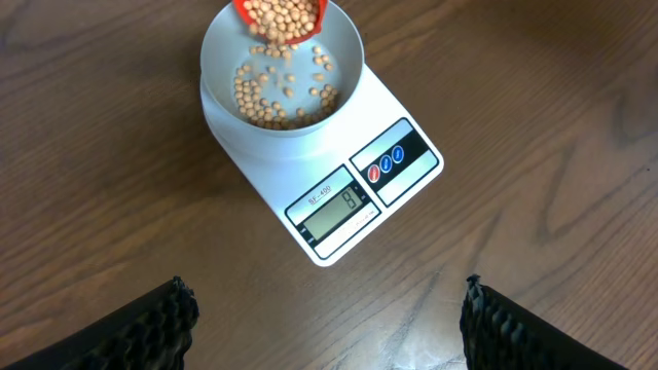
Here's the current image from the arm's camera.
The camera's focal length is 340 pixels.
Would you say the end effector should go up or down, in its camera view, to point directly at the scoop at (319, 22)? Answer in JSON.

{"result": "up"}

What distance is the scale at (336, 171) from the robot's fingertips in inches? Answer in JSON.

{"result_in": 8.1}

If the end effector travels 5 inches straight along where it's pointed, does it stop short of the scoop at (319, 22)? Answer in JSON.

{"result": true}

